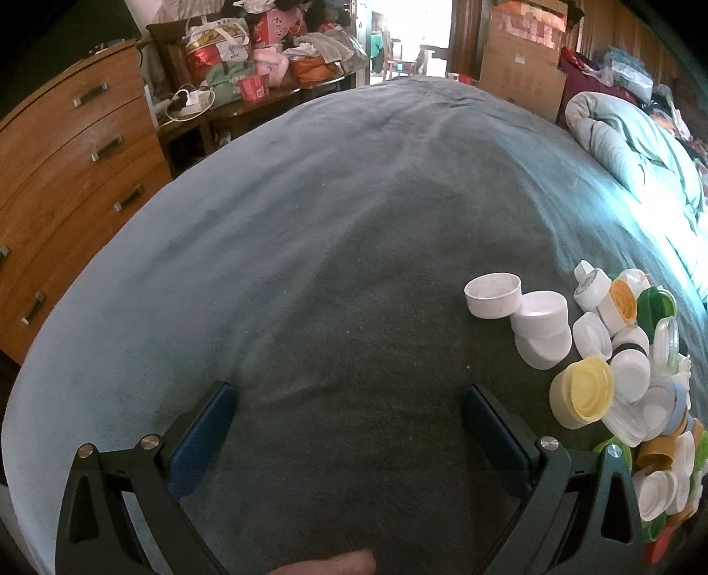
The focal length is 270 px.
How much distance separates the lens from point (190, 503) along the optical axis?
2.97 inches

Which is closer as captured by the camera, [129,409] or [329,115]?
[129,409]

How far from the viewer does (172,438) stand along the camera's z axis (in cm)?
6.7

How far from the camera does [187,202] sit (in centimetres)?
18.6

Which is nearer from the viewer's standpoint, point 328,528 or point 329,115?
point 328,528

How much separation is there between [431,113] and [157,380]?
19.20 inches

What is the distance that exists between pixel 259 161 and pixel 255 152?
0.025 meters

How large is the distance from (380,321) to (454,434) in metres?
0.062

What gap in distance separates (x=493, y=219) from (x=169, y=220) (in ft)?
0.836

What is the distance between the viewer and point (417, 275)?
14.6 centimetres

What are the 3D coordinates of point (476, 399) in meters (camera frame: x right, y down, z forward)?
(0.050, 0.038, 0.094)

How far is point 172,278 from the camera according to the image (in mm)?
142

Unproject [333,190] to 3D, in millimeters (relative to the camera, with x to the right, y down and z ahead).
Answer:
(-12, -85, 192)

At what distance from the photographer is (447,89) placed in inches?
21.66

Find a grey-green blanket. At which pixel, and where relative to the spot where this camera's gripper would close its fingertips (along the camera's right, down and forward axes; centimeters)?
(332, 266), offset (-1.0, -5.5, 1.7)

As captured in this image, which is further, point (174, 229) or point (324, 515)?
point (174, 229)

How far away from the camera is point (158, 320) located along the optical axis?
0.411 feet

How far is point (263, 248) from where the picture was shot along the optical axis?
0.507 feet
